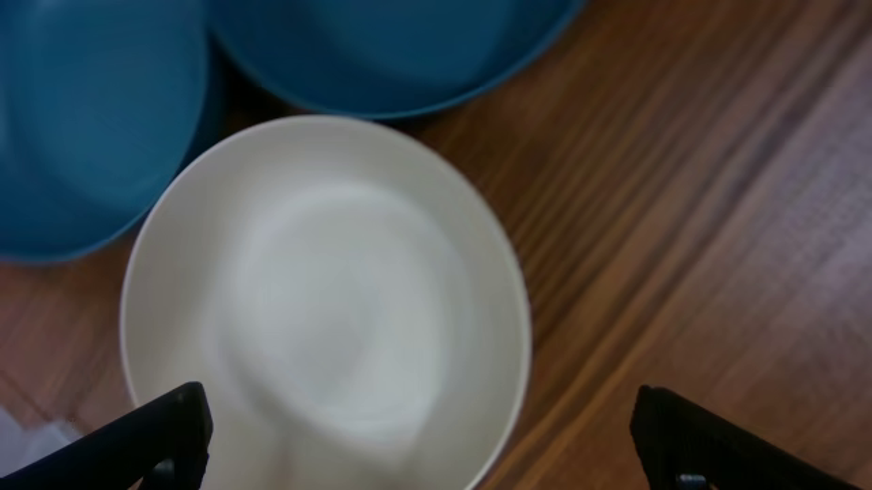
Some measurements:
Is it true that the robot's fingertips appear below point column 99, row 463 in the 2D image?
No.
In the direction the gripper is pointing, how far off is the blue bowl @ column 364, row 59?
Around 19.7 cm to go.
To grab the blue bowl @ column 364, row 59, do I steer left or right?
Left, no doubt.
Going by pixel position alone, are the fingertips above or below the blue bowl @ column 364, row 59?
The fingertips appear below the blue bowl @ column 364, row 59 in the camera image.
